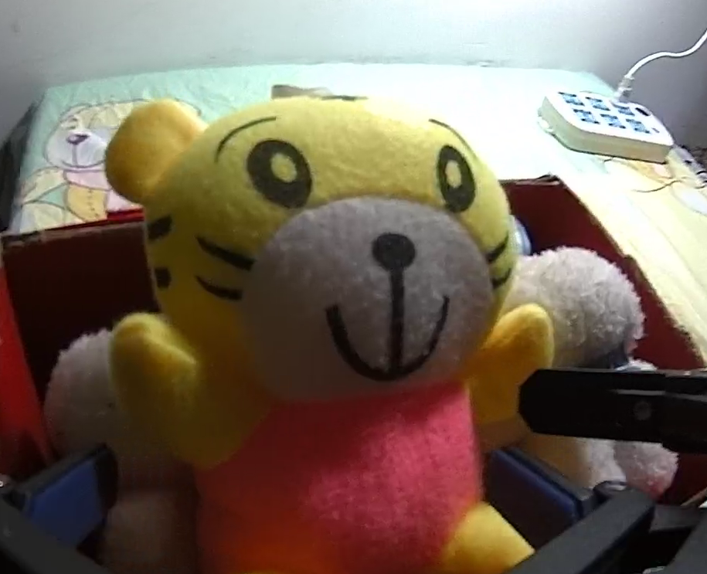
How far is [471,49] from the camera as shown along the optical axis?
2.385ft

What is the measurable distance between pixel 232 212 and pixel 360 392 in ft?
0.19

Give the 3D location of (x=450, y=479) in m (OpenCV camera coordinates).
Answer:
(0.030, 0.058, 0.167)

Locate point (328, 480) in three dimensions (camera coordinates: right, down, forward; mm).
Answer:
(-6, 51, 147)

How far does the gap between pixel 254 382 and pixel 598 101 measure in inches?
26.49

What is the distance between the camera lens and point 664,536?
81mm

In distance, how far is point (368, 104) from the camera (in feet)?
0.55

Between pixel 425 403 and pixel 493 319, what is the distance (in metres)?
0.04

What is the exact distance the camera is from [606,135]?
609 millimetres

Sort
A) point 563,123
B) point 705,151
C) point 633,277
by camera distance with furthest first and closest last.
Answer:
point 705,151 → point 563,123 → point 633,277

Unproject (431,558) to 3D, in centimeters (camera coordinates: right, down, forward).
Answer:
(2.6, 8.4, 16.5)

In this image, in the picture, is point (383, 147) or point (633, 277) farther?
point (633, 277)

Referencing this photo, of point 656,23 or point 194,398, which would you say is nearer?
point 194,398

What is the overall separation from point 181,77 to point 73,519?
1.909 feet

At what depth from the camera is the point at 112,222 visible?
228mm

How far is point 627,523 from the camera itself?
7.9 cm

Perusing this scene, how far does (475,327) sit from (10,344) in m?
0.18

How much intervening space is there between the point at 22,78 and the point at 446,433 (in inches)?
23.94

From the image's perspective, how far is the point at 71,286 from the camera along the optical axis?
0.761ft

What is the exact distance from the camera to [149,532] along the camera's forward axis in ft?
0.48

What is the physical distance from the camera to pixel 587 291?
0.686 ft

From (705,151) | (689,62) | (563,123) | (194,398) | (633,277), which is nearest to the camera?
(194,398)

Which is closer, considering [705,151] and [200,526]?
[200,526]
